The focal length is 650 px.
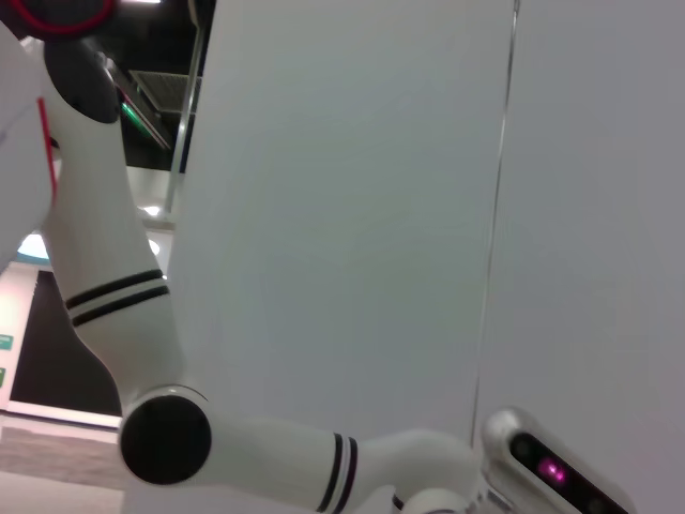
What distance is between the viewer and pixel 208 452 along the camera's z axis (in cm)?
43.6

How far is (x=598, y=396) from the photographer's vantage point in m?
0.77

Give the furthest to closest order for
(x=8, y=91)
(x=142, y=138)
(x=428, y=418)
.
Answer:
(x=142, y=138)
(x=428, y=418)
(x=8, y=91)

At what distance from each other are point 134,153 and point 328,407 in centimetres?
529.5

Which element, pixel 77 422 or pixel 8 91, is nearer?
pixel 8 91

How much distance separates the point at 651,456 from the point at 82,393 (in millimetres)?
6071

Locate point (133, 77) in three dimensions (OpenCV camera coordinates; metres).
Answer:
(-1.619, -1.354, 4.889)

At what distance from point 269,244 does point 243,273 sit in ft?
0.16

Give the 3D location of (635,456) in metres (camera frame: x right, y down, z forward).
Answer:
(0.327, 0.227, 0.749)

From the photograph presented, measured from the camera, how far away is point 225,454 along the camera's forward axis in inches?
17.38

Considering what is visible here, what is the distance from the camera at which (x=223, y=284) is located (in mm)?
826

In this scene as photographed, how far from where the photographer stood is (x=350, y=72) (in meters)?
0.87

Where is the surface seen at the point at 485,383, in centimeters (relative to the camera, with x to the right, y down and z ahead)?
(16.3, 15.1, 78.0)

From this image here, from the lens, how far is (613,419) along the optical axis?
0.76 meters

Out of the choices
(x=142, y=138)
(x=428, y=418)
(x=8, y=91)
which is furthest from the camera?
(x=142, y=138)

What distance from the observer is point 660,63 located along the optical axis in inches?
32.76

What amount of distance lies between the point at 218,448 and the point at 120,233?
0.16m

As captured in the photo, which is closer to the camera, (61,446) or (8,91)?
(8,91)

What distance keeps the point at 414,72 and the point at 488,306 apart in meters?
0.33

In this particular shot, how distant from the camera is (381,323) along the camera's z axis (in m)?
0.80

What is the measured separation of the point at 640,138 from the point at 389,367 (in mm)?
423

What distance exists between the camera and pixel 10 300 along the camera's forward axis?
6180 millimetres

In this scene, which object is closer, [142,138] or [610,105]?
[610,105]
